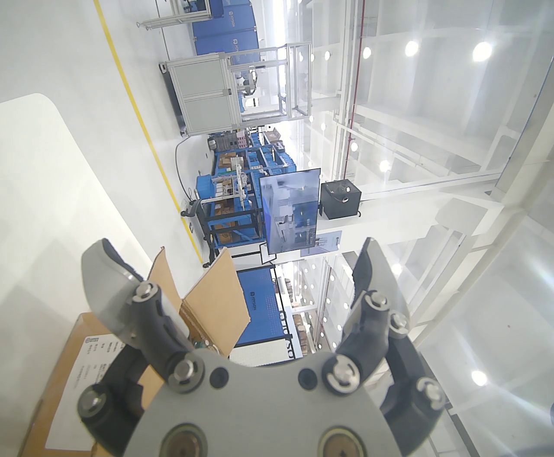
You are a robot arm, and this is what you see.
Q1. The spot at (185, 249) — depth? Use a full sentence.
A1. From the lens, the spot at (185, 249) is about 2.5 metres away.

Q2. Depth of the spot at (289, 143) from the viewer? Use a full sentence.
A2. From where the picture was taken, the spot at (289, 143) is about 7.9 metres away.

Q3. Which is further into the scene, the spot at (153, 166) or the spot at (283, 325)? Use a full sentence.
A3. As for the spot at (153, 166) and the spot at (283, 325), the farther away is the spot at (283, 325).

Q4. The spot at (45, 104) is how far from the camera? Use a full sentence.
A4. Looking through the camera, the spot at (45, 104) is about 0.3 metres away.

